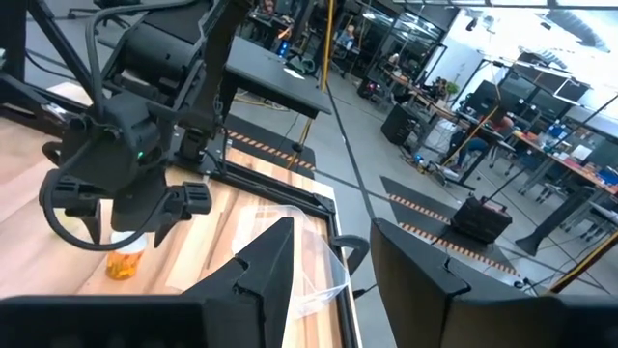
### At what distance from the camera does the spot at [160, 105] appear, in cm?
30.4 centimeters.

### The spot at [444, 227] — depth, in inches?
Estimated at 128.4 inches.

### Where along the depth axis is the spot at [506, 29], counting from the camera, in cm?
Estimated at 513.7 centimeters.

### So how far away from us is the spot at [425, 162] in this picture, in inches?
186.2 inches from the camera.

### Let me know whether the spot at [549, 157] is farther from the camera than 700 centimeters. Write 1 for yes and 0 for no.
0

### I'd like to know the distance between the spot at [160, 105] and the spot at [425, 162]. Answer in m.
Somewhere around 4.832 meters.

